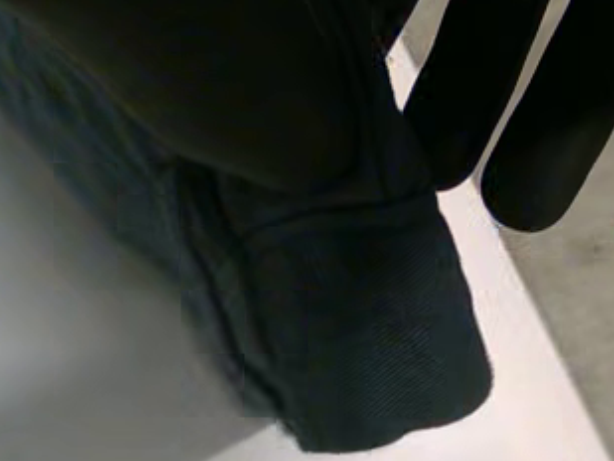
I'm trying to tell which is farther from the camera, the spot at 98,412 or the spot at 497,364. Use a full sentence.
Given the spot at 98,412 and the spot at 497,364, the farther one from the lens is the spot at 497,364.
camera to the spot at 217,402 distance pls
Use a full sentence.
Looking through the camera, the spot at 217,402 is about 390 mm away.
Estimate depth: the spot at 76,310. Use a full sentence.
The distance between the lens and the spot at 76,310 is 362 mm.
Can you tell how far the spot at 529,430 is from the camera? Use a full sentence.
The range from the camera to the spot at 529,430 is 598 mm.
